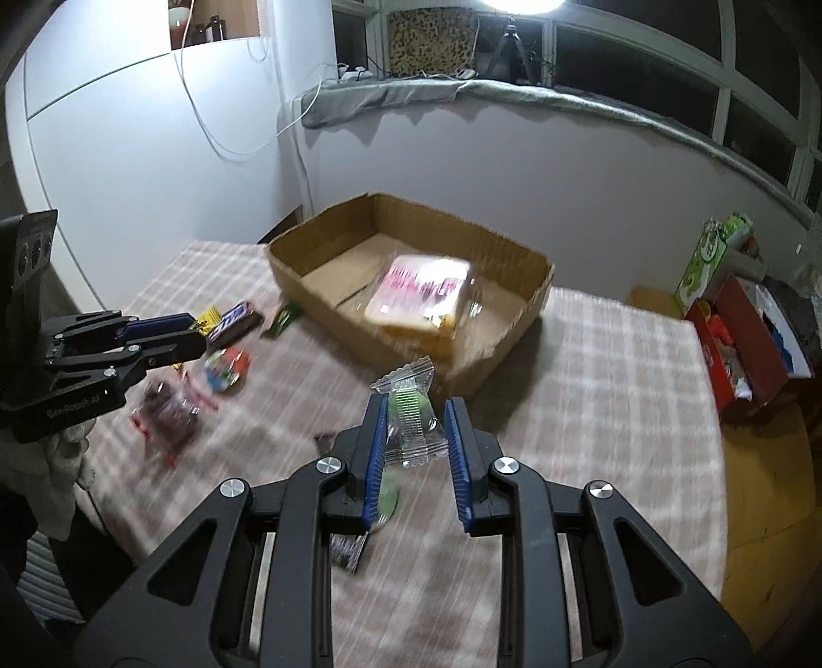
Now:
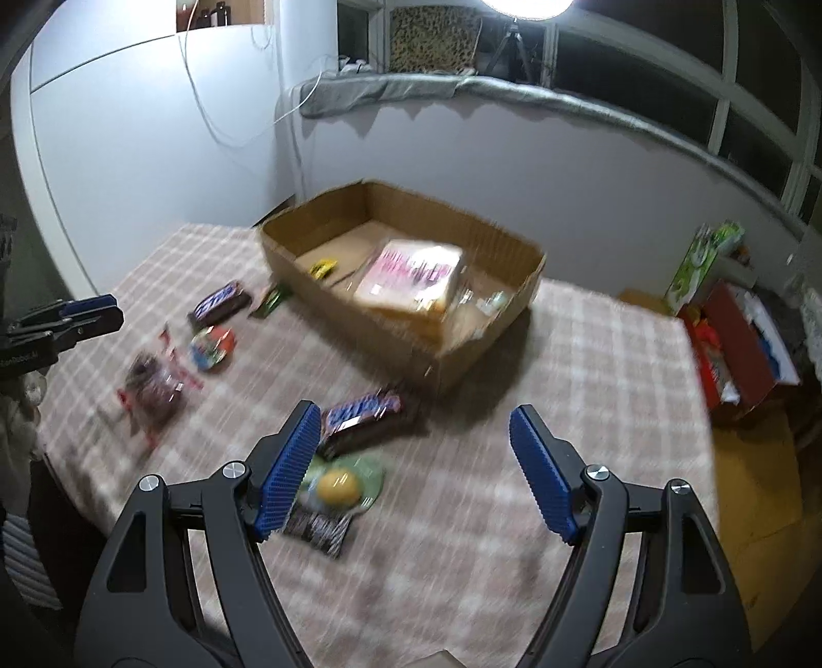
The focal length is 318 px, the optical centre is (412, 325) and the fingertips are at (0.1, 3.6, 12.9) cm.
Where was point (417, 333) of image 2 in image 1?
[428, 351]
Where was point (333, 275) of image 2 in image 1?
[342, 293]
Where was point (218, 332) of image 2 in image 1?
[231, 354]
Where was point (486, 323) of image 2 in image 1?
[497, 340]
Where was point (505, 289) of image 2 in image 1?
[515, 300]
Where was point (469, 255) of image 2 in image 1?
[477, 266]
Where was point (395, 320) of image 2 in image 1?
[406, 338]
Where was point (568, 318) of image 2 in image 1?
[579, 326]
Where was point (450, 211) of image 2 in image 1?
[457, 222]
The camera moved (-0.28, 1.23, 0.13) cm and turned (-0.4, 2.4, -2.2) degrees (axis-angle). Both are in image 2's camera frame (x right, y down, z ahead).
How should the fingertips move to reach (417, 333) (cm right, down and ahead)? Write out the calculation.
Match in image 1: (428, 351)
Lens distortion: small
Corrected for the turn = (428, 351) rotated by (0.4, -2.4, 2.2) degrees = (414, 349)
Parallax in y = 349 - 333 = 16 px
Pixels from centre = 349 - 325 = 24 px
Depth = (focal length · move down - pixels from centre · move ahead) / parallax = (318 · 1.23 - 24 · 0.13) / 16 = (391.14 - 3.12) / 16 = 388.02 / 16 = 24.3 cm
Right of the camera = (x - centre x) · depth / focal length = (417 - 412) · 24.3 / 318 = 0.4 cm
Down from the camera = (y - centre y) · depth / focal length = (333 - 325) · 24.3 / 318 = 0.6 cm
Offset = (right, down, depth) - fingertips = (0.4, 0.6, 24.3) - (0.1, 3.6, 12.9) = (0.3, -3.0, 11.4) cm
Between the fingers? no
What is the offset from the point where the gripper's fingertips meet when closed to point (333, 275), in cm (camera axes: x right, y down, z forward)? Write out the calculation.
Match in image 1: (342, 293)
Lens distortion: small
Corrected for the turn = (342, 293) rotated by (0.4, -2.4, 2.2) degrees = (329, 287)
Parallax in y = 287 - 275 = 12 px
Pixels from centre = 287 - 325 = -38 px
Depth = (focal length · move down - pixels from centre · move ahead) / parallax = (318 · 1.23 - (-38) · 0.13) / 12 = (391.14 - (-4.94)) / 12 = 396.08 / 12 = 33.0 cm
Right of the camera ≈ -8.4 cm
Down from the camera ≈ -5.3 cm
Offset = (right, down, depth) - fingertips = (-8.4, -5.3, 33.0) - (0.1, 3.6, 12.9) = (-8.5, -8.9, 20.1) cm
Between the fingers? no
